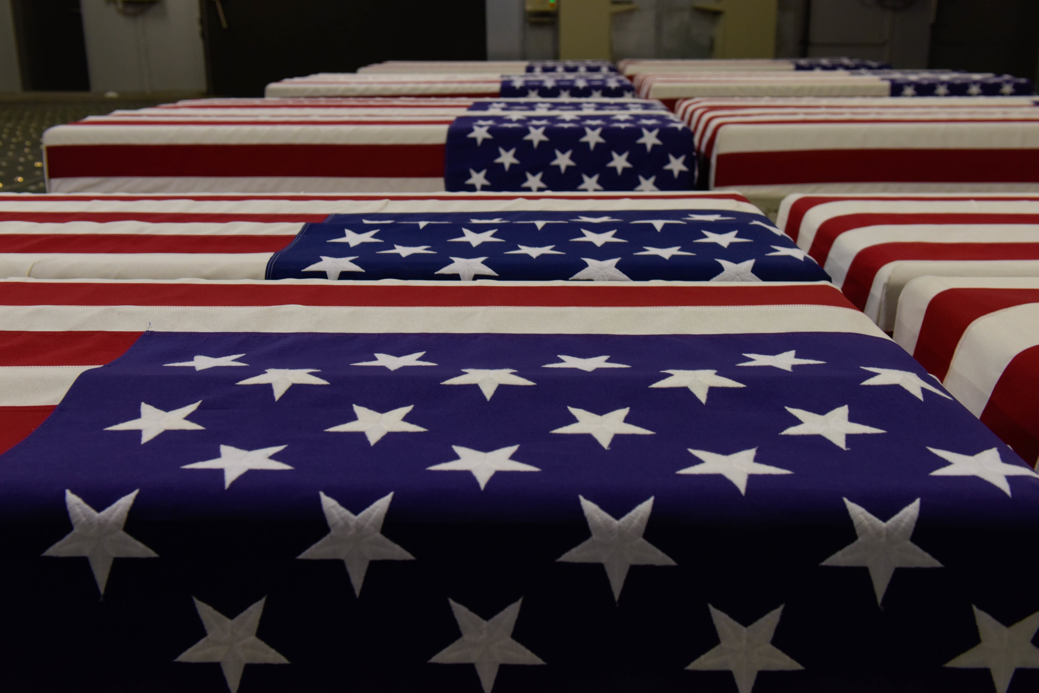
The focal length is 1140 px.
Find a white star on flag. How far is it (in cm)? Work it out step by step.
Pixel: (882, 546)
Edge pixels: (820, 563), (940, 563)
Size in pixels = 940 − 820 = 120 px
Physical size ≈ 9.1 cm
Depth = focal length × physical size / size in pixels = 1140 × 9.1 / 120 = 86.5 cm
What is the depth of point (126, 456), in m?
0.89
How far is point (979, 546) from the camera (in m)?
0.86
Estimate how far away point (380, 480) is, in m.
0.87
